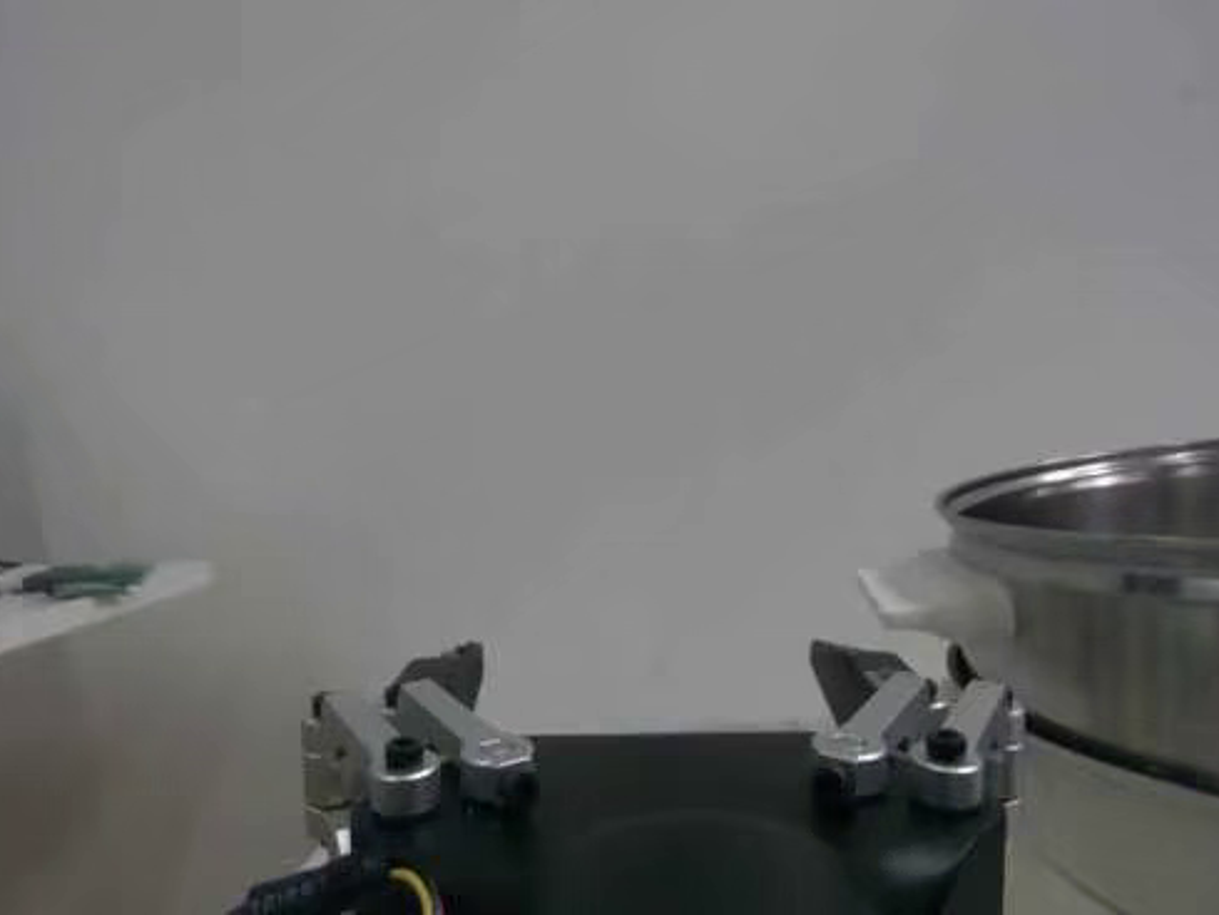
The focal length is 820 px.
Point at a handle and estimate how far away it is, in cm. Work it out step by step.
Location: (929, 595)
Edges: (866, 596), (1008, 596)
Size in pixels = 1008 - 866 = 142 px
Real size ≈ 5.2 cm
Distance from the camera = focal length * real size / size in pixels = 820 * 5.2 / 142 = 30.0 cm
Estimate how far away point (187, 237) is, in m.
0.711
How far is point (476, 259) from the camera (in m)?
0.685
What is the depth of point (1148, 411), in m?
0.636
